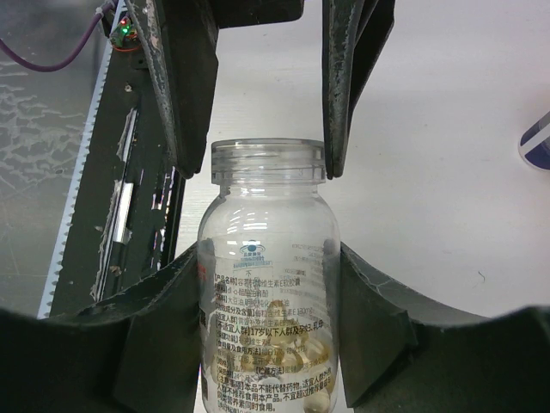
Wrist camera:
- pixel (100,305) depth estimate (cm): 7.8
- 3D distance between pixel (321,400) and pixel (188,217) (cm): 28.8
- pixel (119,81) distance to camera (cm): 43.1
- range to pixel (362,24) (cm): 10.5
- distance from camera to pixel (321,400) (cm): 10.5
